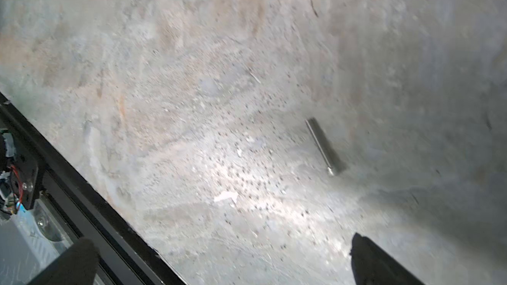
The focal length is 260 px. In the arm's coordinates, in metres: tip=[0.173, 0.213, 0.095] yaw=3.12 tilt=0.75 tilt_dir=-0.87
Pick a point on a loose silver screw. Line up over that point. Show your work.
Loose silver screw: pixel (324, 147)
Spot straight below the gripper: (289, 195)
Gap right in the image ≈ 0.023 m
Gap up in the image ≈ 0.032 m
Image right, in the arm's axes = (cos(yaw), sin(yaw)) = (cos(3.12), sin(3.12)) = (-1.000, 0.022)
Image up, in the arm's axes = (-sin(yaw), cos(yaw)) = (-0.022, -1.000)
Move = gap right × image right + gap up × image up = 0.023 × (-1.000, 0.022) + 0.032 × (-0.022, -1.000) = (-0.024, -0.031) m
Target = tip + move = (0.173, 0.213) + (-0.024, -0.031) = (0.149, 0.182) m
Length of the move = √((-0.024)² + (-0.031)²) = 0.039 m
Lined up already (within 0.02 m)? 0.039 ≥ 0.02, so no
